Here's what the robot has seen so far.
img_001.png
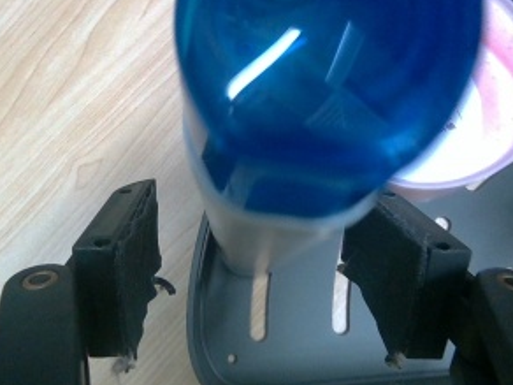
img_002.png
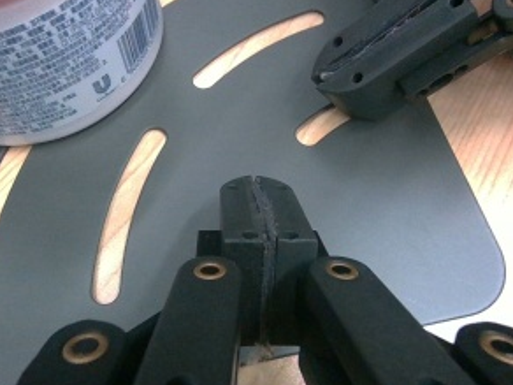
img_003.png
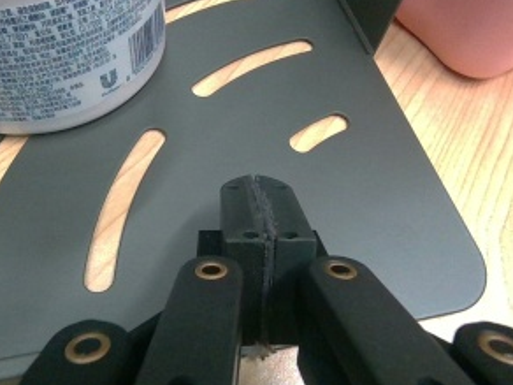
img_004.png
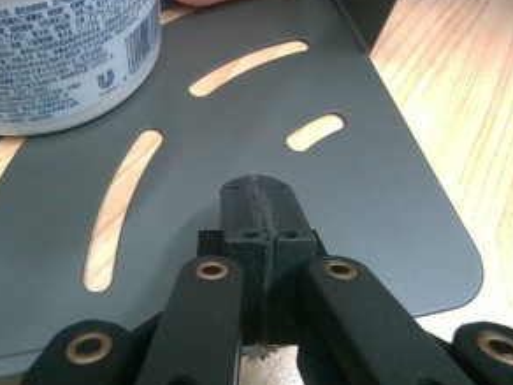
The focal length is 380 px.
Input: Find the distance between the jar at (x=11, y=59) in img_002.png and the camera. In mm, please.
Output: Roughly 85 mm.
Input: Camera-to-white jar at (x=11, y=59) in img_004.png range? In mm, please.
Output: It's 90 mm away.
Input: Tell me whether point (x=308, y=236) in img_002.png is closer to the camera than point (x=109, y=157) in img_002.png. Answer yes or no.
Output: Yes
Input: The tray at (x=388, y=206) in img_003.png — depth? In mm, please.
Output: Looks like 126 mm.
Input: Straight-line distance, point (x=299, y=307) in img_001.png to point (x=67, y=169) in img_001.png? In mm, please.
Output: I'd say 146 mm.
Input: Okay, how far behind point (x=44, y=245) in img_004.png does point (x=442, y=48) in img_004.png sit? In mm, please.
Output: 77 mm behind.
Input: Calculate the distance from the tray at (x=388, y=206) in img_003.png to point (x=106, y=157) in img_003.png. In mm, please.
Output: 91 mm
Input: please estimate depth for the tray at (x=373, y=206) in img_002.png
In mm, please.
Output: Roughly 118 mm from the viewpoint.
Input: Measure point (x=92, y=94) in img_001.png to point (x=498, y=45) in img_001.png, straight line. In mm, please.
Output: About 198 mm apart.
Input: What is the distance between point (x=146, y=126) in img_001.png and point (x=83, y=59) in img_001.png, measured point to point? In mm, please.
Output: About 61 mm, straight-line.
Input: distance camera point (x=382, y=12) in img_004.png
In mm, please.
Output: 149 mm, roughly.
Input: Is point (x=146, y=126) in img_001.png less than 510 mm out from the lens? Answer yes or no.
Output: Yes
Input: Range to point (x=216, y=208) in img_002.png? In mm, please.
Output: 114 mm, roughly.
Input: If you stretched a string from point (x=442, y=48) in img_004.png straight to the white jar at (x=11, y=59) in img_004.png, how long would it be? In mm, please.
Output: approx 169 mm
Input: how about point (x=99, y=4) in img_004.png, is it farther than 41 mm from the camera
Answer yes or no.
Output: Yes
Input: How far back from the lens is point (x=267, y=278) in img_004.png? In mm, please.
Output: The camera is 71 mm from point (x=267, y=278) in img_004.png.
